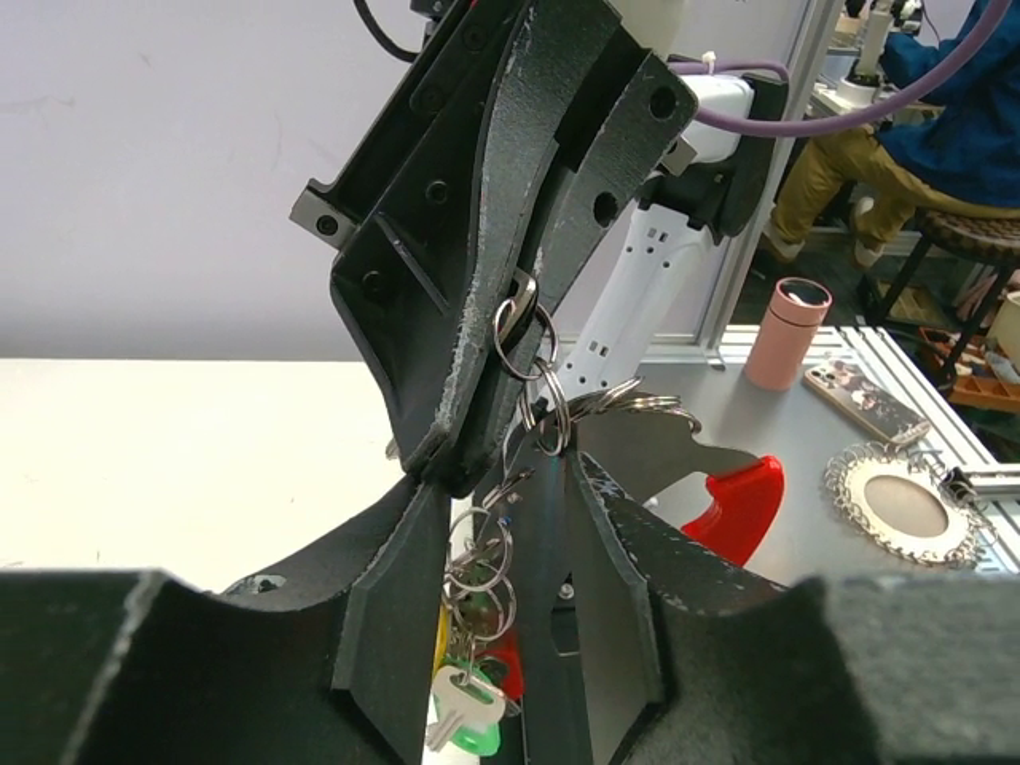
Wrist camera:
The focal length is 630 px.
Q: Does the width of the pink tumbler fall short of 3.8 centimetres?
A: nope
Q: As the camera sees it, how much left or right, up or down, and forward or back does the pink tumbler at pixel <799, 306> need to travel to get to the phone at pixel <840, 381>? Report lengths in cm.
A: right: 9.3 centimetres / down: 8.6 centimetres / forward: 8.4 centimetres
